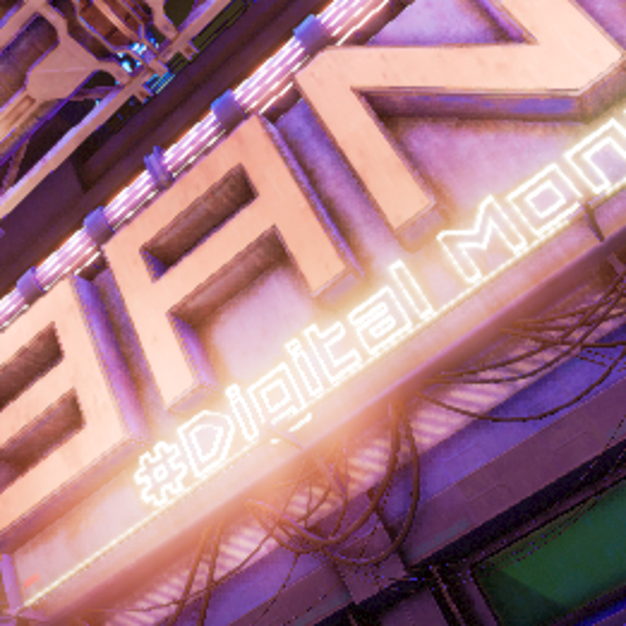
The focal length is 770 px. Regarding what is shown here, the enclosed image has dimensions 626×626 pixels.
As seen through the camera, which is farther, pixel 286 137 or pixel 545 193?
pixel 286 137

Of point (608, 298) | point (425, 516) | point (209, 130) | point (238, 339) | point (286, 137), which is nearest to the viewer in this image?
point (608, 298)

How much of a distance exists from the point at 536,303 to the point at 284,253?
3686 mm

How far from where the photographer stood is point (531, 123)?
1033 centimetres

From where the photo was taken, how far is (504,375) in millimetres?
10166

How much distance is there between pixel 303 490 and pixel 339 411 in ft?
5.02

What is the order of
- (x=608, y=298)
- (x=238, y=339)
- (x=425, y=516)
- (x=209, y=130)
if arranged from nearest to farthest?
1. (x=608, y=298)
2. (x=425, y=516)
3. (x=238, y=339)
4. (x=209, y=130)

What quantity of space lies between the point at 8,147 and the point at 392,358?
8.28 metres

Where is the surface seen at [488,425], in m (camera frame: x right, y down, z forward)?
(2.34, 1.57, 10.31)

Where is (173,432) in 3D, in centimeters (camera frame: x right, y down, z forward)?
(-212, 186, 1145)

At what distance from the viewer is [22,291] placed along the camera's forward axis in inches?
570

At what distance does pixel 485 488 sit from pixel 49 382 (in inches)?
275

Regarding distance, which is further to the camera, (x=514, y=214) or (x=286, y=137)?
(x=286, y=137)

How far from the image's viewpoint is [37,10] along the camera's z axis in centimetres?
1183

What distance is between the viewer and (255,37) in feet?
59.4

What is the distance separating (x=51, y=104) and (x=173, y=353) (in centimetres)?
551

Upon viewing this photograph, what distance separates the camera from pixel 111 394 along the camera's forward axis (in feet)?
37.6

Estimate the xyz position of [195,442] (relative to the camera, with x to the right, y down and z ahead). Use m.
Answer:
(-1.75, 1.95, 11.12)

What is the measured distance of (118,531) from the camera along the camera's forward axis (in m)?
11.3

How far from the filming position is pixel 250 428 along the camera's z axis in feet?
35.5

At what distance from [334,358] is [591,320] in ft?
10.9

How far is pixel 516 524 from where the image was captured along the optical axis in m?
10.1

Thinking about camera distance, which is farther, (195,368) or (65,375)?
(65,375)
